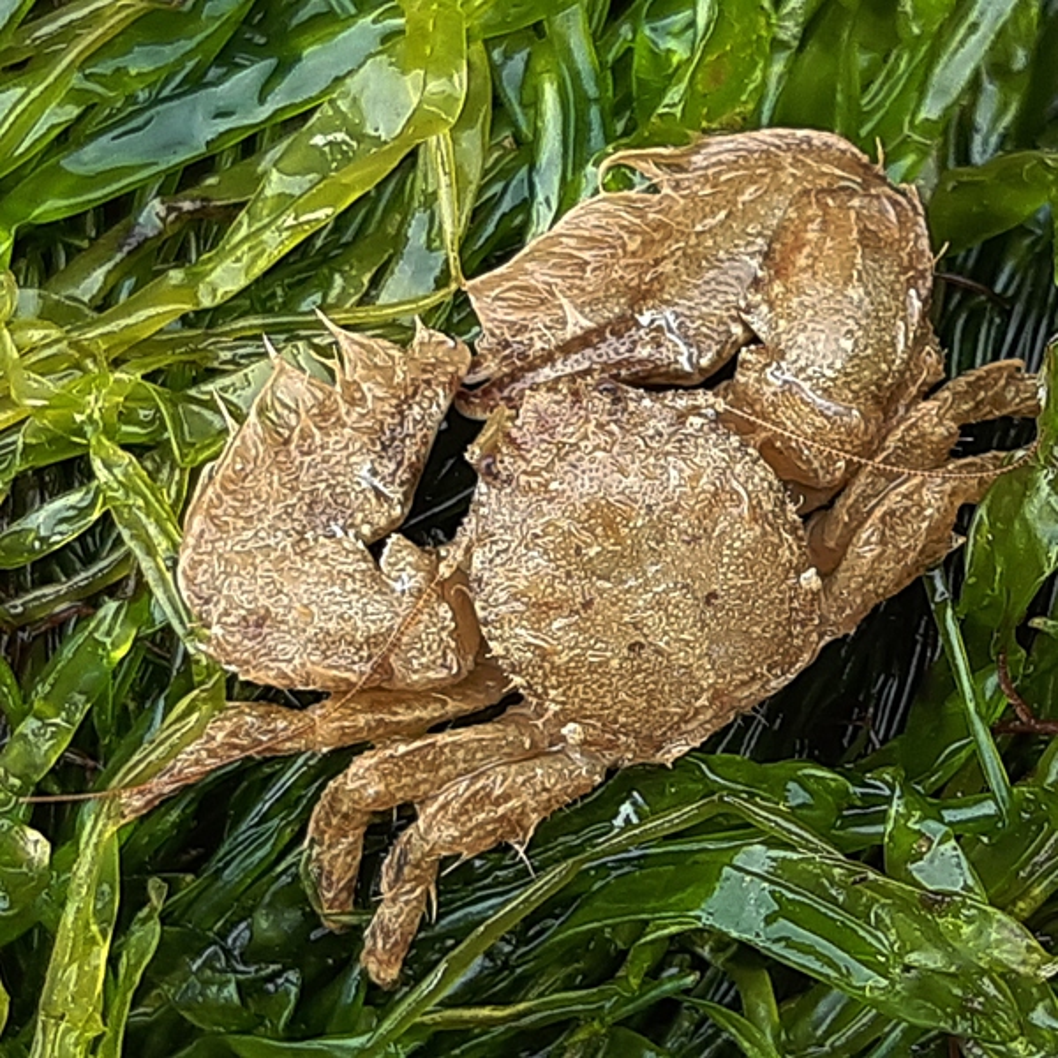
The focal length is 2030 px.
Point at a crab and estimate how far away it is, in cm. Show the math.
Pixel: (591, 505)
Edge pixels: (126, 808), (930, 251)
Span in the image = √((930 − 126)² + (808 − 251)²) = 978 px
Real span ≈ 3.1 cm
Depth = focal length × real span / span in the image = 2030 × 3.1 / 978 = 6.4 cm
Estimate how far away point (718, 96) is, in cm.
6.4
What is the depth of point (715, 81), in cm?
6.4
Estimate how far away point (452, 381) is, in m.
0.064
